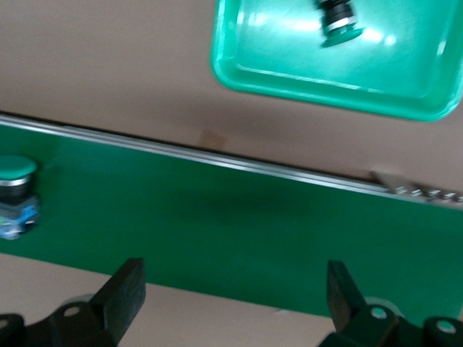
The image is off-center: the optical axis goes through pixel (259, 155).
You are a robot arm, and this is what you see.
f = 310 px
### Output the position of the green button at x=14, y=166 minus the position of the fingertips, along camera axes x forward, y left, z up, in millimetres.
[130, 222, 49]

